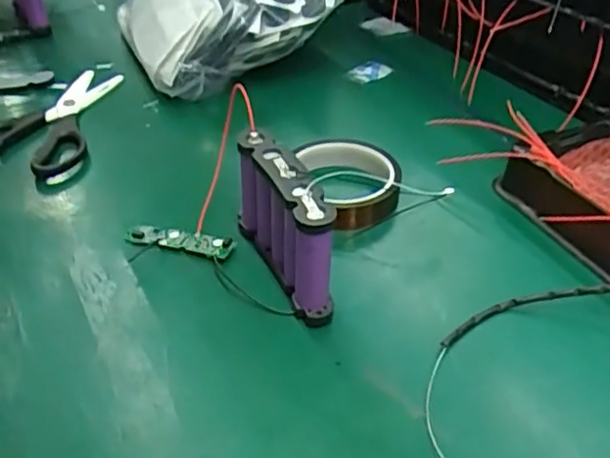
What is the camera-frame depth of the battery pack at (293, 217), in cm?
42.0
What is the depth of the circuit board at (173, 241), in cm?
46.7
